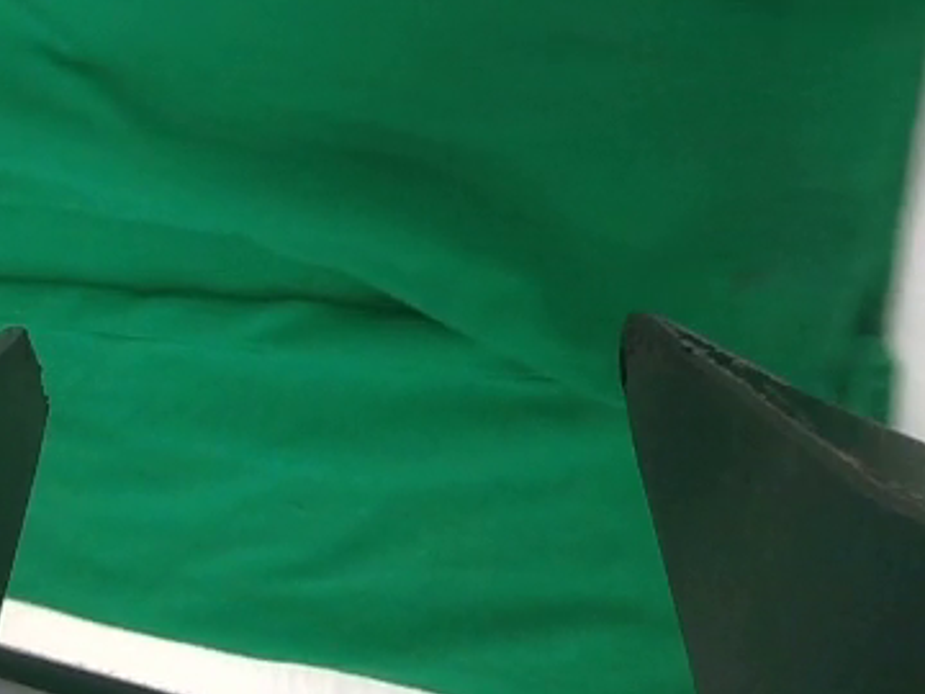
Query: How far forward of the tool tip is the green cloth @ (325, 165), along the tool axis?
Result: 7.5 cm
